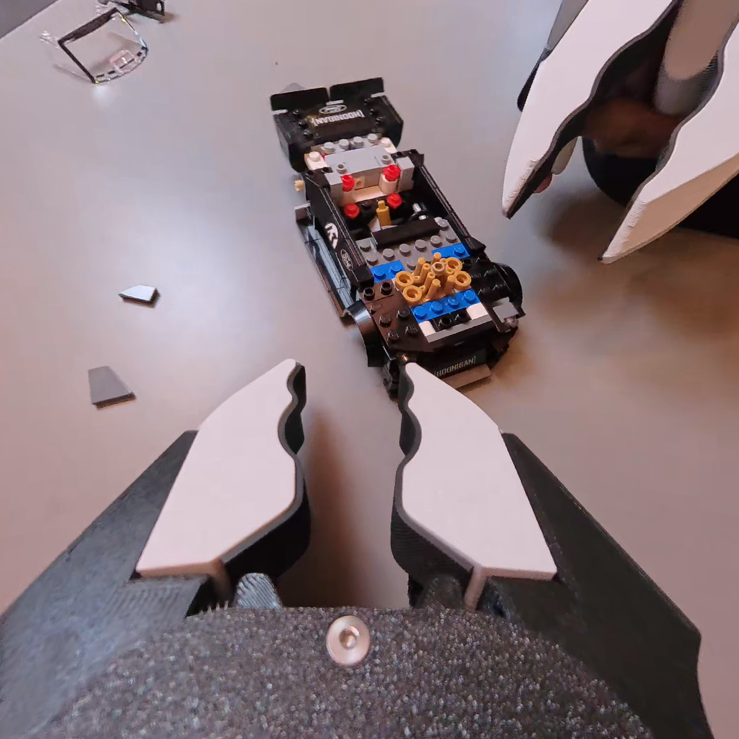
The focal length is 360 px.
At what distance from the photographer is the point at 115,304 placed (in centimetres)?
16.5

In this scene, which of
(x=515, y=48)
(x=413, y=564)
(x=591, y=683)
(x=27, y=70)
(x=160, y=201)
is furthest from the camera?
(x=515, y=48)

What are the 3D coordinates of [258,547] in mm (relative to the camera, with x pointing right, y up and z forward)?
(-20, -33, 62)

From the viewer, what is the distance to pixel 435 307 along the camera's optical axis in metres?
0.15

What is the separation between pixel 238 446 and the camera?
3.32 inches

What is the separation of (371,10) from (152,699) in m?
0.41

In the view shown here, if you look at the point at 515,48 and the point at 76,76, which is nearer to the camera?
the point at 76,76

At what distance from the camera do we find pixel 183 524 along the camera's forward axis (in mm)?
65

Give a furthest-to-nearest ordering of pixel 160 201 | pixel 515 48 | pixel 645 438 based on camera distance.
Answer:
pixel 515 48, pixel 160 201, pixel 645 438

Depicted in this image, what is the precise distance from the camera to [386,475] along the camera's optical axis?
146mm

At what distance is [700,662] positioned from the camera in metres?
0.13

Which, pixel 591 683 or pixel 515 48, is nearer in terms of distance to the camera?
pixel 591 683

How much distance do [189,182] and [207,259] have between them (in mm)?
55

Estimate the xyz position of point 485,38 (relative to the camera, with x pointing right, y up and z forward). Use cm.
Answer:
(8.9, 25.4, 30.1)

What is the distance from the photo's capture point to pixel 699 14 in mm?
151

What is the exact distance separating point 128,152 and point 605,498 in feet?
0.98

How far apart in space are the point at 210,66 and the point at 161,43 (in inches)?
1.55

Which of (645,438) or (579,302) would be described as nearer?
(645,438)

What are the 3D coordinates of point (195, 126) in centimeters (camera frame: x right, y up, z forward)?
(-10.5, 14.3, 22.2)

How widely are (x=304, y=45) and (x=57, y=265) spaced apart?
0.753 feet

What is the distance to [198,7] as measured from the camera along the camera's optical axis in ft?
0.90

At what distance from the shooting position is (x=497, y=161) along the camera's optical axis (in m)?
0.24

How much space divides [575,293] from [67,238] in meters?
0.26
